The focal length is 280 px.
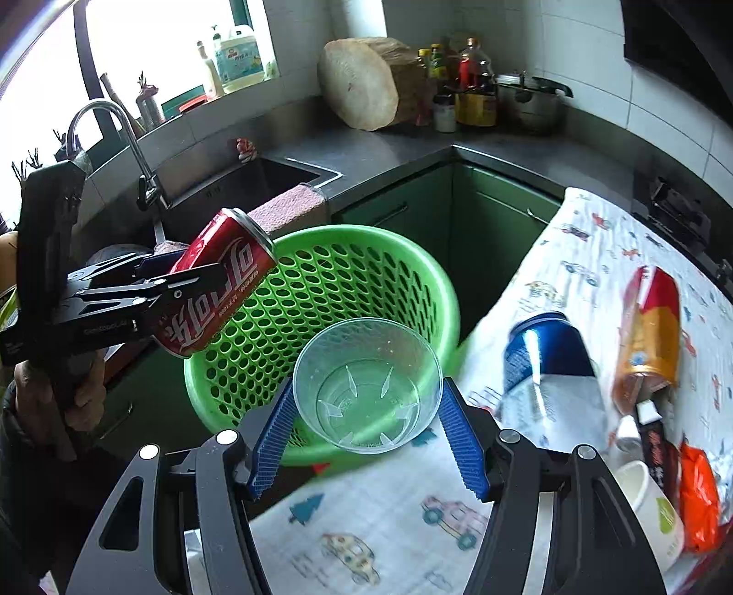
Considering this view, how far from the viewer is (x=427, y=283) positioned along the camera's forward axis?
273mm

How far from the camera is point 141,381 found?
350 mm

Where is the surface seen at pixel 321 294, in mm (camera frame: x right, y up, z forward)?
(-63, 24, 398)

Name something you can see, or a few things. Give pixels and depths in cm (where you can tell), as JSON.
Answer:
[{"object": "white cup", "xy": [651, 508]}, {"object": "red-and-gold package", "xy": [651, 339]}, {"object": "orange wrapper", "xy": [697, 499]}, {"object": "cloth-covered table", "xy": [573, 256], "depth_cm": 27.3}, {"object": "blue can", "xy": [550, 353], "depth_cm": 14.8}, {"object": "clear plastic cup", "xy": [367, 385]}]

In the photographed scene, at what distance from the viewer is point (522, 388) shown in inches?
5.90

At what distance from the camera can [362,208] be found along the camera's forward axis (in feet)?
1.676

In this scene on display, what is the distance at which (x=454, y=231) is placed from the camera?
29.35 inches

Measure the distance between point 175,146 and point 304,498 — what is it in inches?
34.26

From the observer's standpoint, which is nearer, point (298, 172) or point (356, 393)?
point (356, 393)

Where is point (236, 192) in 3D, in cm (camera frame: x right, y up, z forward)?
(-36.7, 33.7, 69.0)

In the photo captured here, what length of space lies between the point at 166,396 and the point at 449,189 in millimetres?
775

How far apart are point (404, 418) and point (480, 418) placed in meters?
0.048

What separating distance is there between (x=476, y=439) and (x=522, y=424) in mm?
90

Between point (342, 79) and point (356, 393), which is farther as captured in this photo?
point (342, 79)

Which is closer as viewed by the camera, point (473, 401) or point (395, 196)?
point (473, 401)

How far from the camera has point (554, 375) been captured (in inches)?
5.53

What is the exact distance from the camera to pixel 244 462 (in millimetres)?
67

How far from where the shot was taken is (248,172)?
680 millimetres
